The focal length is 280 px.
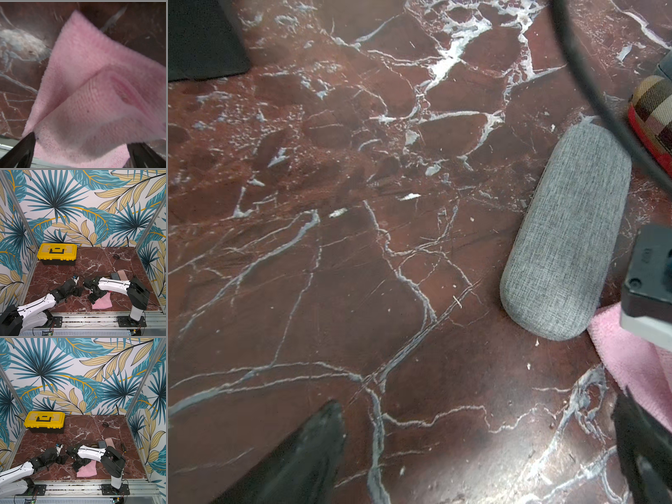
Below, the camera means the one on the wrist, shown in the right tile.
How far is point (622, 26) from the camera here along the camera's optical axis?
282mm

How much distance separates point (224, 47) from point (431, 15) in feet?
0.56

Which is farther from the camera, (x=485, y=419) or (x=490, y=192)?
(x=490, y=192)

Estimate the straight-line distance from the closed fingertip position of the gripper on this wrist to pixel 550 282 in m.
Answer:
0.09

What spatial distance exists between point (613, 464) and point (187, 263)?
282 millimetres

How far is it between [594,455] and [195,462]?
0.709ft

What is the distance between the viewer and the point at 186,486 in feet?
0.54

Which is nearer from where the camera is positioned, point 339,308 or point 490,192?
point 339,308

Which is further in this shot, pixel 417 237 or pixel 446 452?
pixel 417 237

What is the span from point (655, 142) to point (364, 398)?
0.29 meters

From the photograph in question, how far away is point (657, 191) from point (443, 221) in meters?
0.20

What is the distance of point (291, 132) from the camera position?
22.9cm

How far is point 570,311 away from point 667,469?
10.2 centimetres

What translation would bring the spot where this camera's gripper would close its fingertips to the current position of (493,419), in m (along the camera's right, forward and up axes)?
(0.025, 0.073, -0.045)

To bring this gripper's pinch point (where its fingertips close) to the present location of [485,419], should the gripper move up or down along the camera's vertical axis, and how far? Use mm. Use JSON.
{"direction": "down", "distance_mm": 44}

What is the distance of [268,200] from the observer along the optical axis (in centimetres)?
21.2

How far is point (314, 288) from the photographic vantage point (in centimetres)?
19.3

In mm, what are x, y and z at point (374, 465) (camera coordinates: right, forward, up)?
(-23, 162, -108)

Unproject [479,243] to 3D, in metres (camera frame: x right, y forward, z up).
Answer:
(0.044, 0.201, 0.006)

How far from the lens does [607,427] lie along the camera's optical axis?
0.528 ft

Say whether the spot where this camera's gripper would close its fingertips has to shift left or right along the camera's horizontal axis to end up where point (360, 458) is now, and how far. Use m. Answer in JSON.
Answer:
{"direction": "left", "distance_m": 0.050}

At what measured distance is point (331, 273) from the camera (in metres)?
0.20

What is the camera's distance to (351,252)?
200 millimetres

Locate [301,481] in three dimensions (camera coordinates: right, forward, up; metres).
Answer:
(-0.030, 0.082, -0.056)

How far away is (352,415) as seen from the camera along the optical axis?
0.17m
